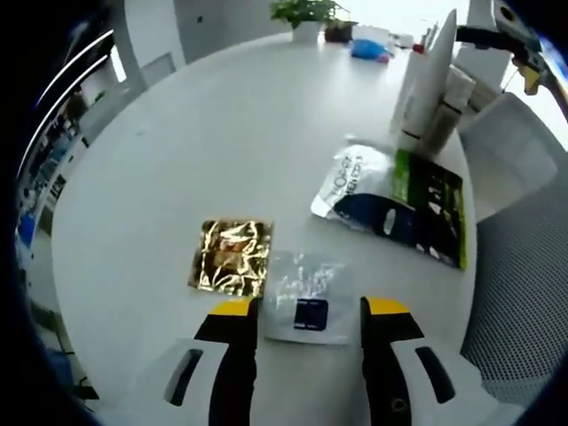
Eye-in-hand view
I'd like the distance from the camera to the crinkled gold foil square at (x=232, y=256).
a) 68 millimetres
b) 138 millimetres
b
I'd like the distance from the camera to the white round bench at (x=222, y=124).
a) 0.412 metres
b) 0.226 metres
b
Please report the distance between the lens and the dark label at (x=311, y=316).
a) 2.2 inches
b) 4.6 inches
b
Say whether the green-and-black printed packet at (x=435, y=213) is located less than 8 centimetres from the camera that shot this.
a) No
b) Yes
a
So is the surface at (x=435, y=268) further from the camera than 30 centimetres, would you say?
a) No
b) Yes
a
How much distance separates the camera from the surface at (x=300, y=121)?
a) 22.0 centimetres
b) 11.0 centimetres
a
